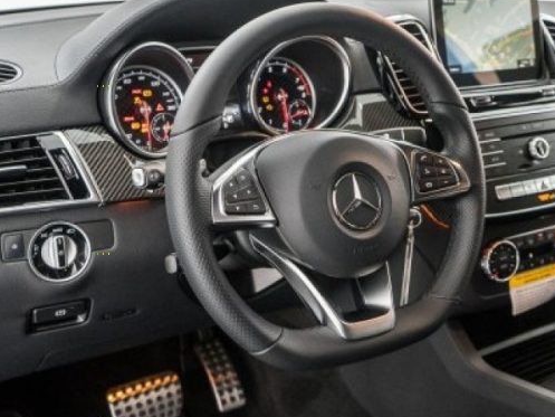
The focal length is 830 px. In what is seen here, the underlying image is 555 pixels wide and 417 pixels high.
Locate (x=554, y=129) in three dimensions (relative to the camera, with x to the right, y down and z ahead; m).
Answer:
(0.64, -0.18, 1.90)

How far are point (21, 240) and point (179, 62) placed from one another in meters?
0.40

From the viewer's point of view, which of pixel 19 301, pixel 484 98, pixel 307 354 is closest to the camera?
pixel 307 354

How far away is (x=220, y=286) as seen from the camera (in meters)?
1.14

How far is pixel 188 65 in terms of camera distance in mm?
1471

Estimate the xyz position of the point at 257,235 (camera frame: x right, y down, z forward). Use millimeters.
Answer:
(-29, 39, 1234)

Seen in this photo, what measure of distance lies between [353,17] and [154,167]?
16.4 inches

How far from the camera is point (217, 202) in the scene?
116 cm

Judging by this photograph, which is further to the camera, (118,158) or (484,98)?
(484,98)

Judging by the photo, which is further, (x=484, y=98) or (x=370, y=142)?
(x=484, y=98)

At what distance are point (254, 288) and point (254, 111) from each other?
14.6 inches

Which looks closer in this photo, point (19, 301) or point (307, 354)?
point (307, 354)

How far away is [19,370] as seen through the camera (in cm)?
151

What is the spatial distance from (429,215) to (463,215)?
1.09 ft

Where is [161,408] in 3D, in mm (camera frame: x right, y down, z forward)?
(-269, 464, 1962)

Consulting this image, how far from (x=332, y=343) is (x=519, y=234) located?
0.84 metres

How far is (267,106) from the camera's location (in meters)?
1.49

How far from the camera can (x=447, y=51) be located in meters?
1.79

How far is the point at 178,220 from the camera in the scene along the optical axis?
114 cm

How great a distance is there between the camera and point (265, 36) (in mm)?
1163

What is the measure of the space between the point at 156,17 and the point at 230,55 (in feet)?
1.00

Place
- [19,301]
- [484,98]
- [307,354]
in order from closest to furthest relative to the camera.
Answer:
[307,354] → [19,301] → [484,98]

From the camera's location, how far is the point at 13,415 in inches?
75.3
